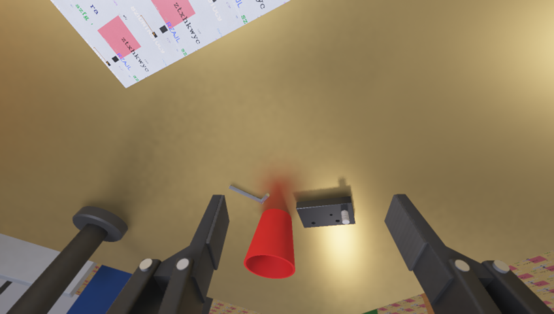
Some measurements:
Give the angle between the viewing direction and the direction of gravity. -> 40°
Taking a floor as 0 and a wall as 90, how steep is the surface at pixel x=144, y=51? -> 0°
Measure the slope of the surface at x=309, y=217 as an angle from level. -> 0°
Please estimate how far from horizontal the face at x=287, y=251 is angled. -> 82°
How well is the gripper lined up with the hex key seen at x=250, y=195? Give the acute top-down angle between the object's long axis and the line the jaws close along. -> 31°
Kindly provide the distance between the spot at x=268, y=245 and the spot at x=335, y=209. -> 4 in
